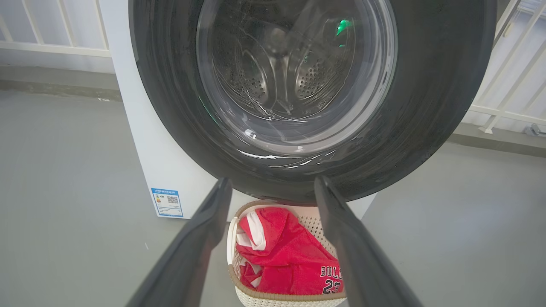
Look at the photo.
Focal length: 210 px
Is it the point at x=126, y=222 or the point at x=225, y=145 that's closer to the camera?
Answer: the point at x=225, y=145
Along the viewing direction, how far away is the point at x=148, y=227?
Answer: 0.616 meters
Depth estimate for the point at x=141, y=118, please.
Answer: 0.426 meters
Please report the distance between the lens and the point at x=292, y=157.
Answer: 0.441 meters
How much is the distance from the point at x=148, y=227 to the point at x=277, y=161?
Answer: 0.466 meters
